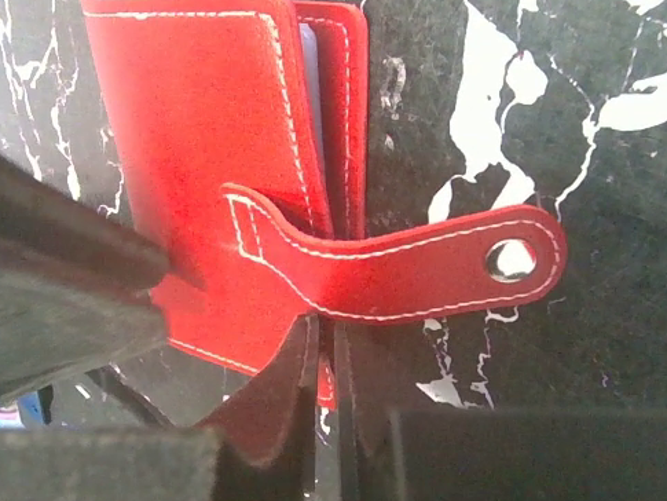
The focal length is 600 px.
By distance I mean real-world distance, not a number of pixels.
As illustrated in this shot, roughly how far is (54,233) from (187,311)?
0.044 metres

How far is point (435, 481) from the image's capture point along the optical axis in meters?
0.036

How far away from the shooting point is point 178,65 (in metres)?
0.133

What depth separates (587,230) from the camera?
10.8cm

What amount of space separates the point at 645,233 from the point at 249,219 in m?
0.084

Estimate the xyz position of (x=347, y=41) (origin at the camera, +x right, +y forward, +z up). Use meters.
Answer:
(0.003, 0.123, 0.043)

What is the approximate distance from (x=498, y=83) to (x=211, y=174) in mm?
71

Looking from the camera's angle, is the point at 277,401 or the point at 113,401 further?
the point at 113,401

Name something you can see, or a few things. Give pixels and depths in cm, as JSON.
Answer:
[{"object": "metal snap", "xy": [510, 260], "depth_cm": 11.2}]

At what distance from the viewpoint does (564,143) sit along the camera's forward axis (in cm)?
10.5

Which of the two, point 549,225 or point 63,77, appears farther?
point 63,77

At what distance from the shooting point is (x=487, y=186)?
0.118 meters

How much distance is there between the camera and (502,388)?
0.440ft

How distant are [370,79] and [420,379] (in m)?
0.074

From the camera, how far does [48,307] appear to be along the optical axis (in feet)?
0.435

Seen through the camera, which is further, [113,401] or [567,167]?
[113,401]

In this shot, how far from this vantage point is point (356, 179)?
13.6 cm

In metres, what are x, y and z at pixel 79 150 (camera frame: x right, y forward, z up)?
(-0.096, 0.226, 0.038)
